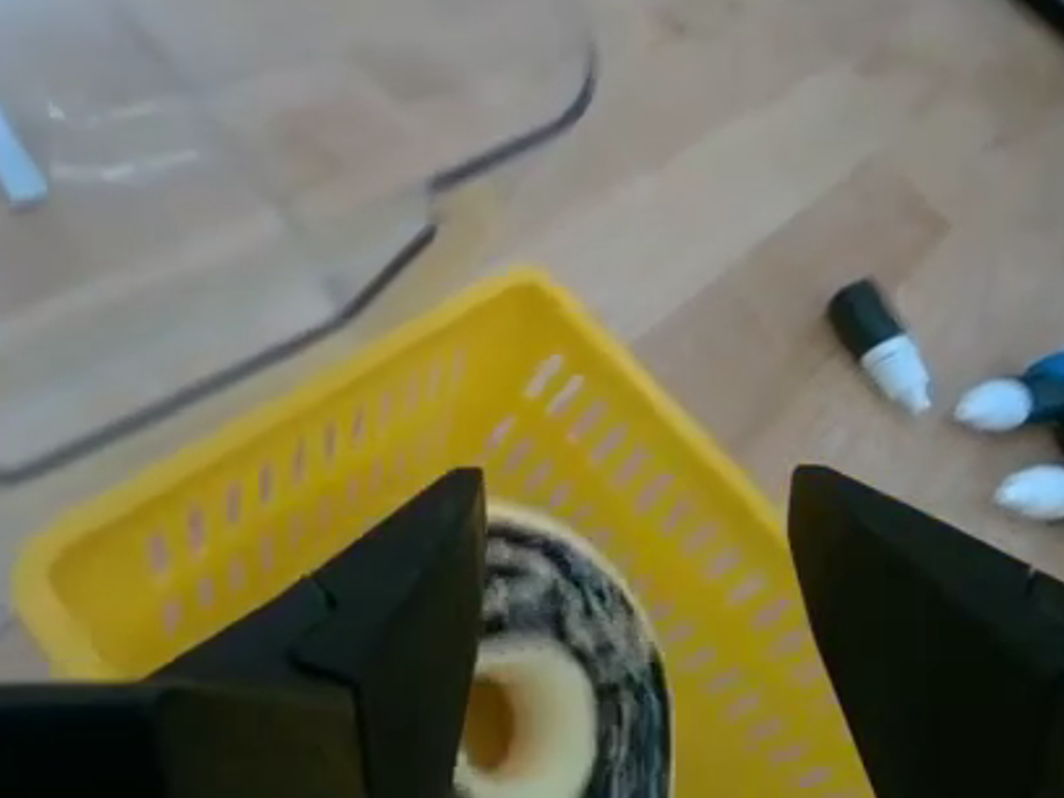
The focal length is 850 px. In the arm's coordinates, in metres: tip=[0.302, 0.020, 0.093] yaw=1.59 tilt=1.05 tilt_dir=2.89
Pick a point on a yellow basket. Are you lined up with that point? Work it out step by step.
Yellow basket: pixel (502, 389)
Spot straight below the gripper: (407, 686)
Gap right in the picture ≈ 0.004 m
Gap up in the picture ≈ 0.055 m
Picture right, in the arm's axes = (cos(yaw), sin(yaw)) = (cos(1.59), sin(1.59)) = (-0.019, 1.000)
Picture up, in the arm's axes = (-sin(yaw), cos(yaw)) = (-1.000, -0.019)
Move = gap right × picture right + gap up × picture up = 0.004 × (-0.019, 1.000) + 0.055 × (-1.000, -0.019) = (-0.055, 0.003) m
Goal = tip + move = (0.302, 0.020) + (-0.055, 0.003) = (0.247, 0.023) m
Distance to move = √((-0.055)² + 0.003²) = 0.055 m
Lined up (within 0.02 m)? 0.055 ≥ 0.02, so no
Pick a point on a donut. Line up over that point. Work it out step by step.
Donut: pixel (564, 747)
Spot straight below the gripper: (407, 686)
Gap right in the picture ≈ 0.017 m
Gap up in the picture ≈ -0.018 m
Picture right, in the arm's axes = (cos(yaw), sin(yaw)) = (cos(1.59), sin(1.59)) = (-0.019, 1.000)
Picture up, in the arm's axes = (-sin(yaw), cos(yaw)) = (-1.000, -0.019)
Move = gap right × picture right + gap up × picture up = 0.017 × (-0.019, 1.000) + (-0.018) × (-1.000, -0.019) = (0.018, 0.017) m
Goal = tip + move = (0.302, 0.020) + (0.018, 0.017) = (0.320, 0.037) m
Distance to move = √(0.018² + 0.017²) = 0.025 m
Lined up before the move (within 0.02 m)? 0.025 ≥ 0.02, so no
